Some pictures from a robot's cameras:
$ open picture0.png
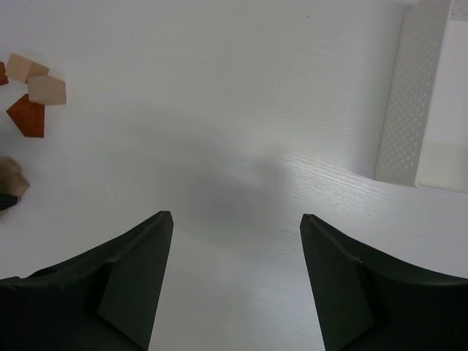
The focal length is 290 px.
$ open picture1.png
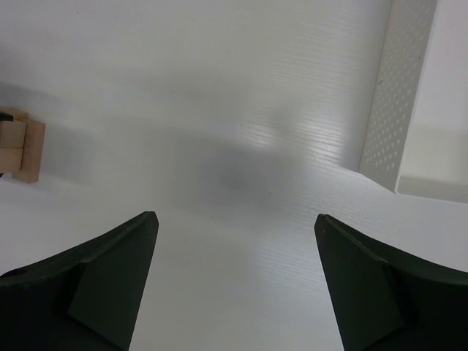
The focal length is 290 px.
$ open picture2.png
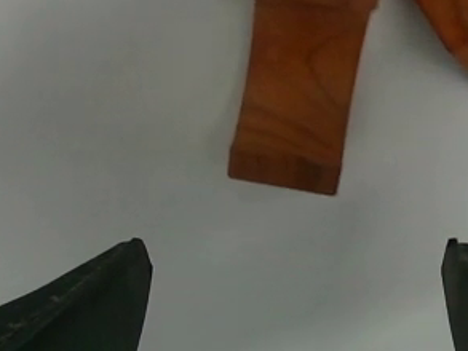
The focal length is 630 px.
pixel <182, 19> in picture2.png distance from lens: 17.9 centimeters
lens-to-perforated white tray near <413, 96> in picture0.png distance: 27.9 centimeters
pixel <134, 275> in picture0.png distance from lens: 9.7 centimeters
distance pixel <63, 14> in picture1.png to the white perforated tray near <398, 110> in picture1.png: 36.1 centimeters
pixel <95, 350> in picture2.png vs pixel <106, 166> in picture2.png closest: pixel <95, 350> in picture2.png
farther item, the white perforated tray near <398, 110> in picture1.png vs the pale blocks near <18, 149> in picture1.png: the pale blocks
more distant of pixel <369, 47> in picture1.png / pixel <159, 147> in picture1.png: pixel <159, 147> in picture1.png
